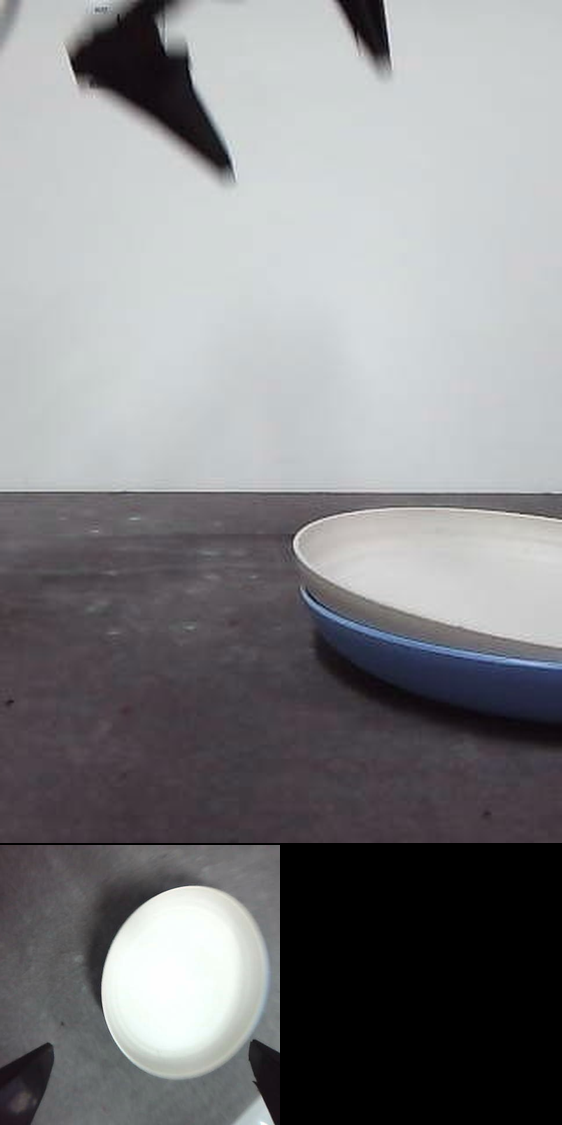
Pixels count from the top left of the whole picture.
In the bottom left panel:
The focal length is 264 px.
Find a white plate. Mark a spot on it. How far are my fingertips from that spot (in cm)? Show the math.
Where the fingertips would meet: pixel (154, 1048), depth: about 12.3 cm
White plate: pixel (186, 979), depth: about 31.0 cm
Ahead = object depth - fingertip depth = 31.0 - 12.3 = 18.7 cm
Right of the fingertips: about 3.9 cm
Down from the fingertips: about -3.6 cm
Distance = sqrt(ahead^2 + right^2 + down^2) = sqrt(18.7^2 + 3.9^2 + (-3.6)^2) = 19.4 cm
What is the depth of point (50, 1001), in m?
0.268
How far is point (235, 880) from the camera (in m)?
0.326
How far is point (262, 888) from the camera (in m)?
0.341
